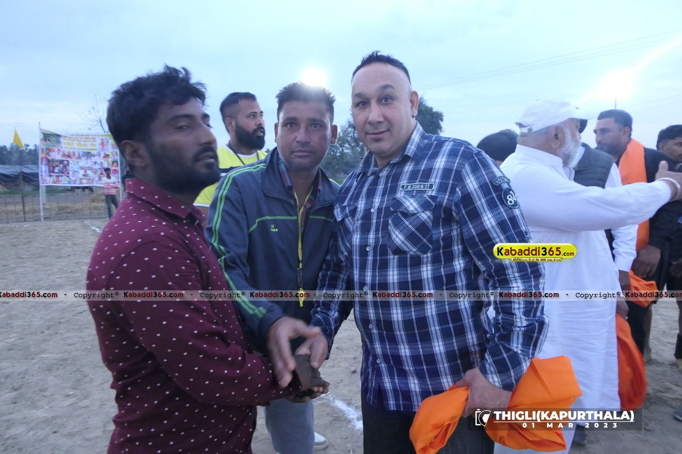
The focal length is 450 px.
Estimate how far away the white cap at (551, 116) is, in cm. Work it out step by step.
Edges: (519, 129), (594, 112)
Actual span ~ 26.8 cm
Span in the image = sqrt((594 - 519)**2 + (129 - 112)**2) = 77 px
Depth = focal length * actual span / span in the image = 450 * 26.8 / 77 = 156.6 cm
